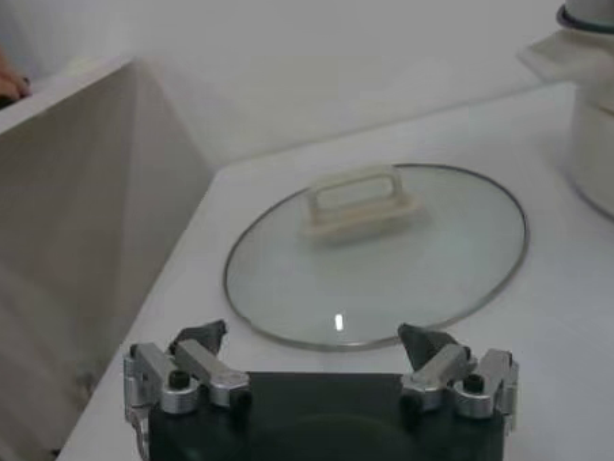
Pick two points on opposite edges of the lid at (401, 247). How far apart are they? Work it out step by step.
True size ≈ 26.8 cm
Endpoints: (229, 299), (522, 211)
Size in the image = √((522 − 229)² + (299 − 211)²) = 306 px
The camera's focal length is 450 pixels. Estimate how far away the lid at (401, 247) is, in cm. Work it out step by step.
Depth = focal length × true size ÷ size in the image = 450 × 26.8 ÷ 306 = 39.4 cm
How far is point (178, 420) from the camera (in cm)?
13.6
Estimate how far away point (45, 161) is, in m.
0.74
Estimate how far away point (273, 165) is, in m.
0.65
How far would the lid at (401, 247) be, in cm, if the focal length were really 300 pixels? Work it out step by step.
Depth = focal length × true size ÷ size in the image = 300 × 26.8 ÷ 306 = 26.3 cm
